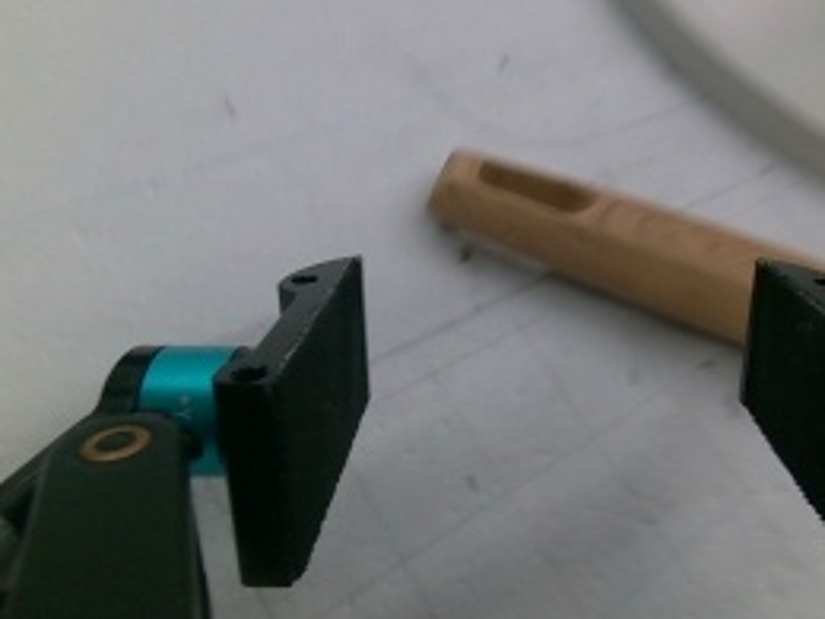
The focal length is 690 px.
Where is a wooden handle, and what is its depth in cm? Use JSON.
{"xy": [661, 258], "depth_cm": 13.0}
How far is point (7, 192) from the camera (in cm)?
12.0
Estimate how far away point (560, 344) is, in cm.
13.2
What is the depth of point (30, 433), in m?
0.101
